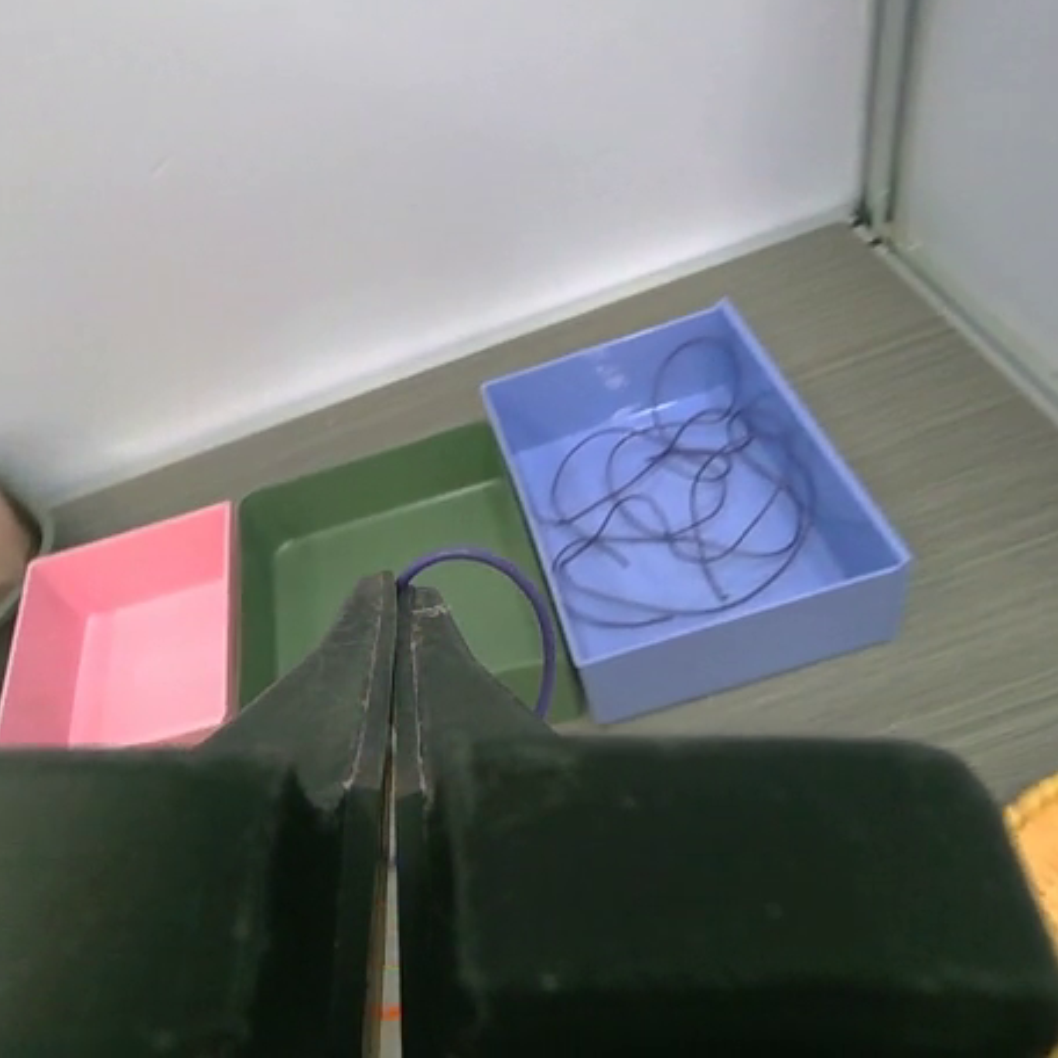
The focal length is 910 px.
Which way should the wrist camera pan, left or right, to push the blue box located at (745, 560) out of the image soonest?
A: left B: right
A: left
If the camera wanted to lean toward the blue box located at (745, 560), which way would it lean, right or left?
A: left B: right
B: right
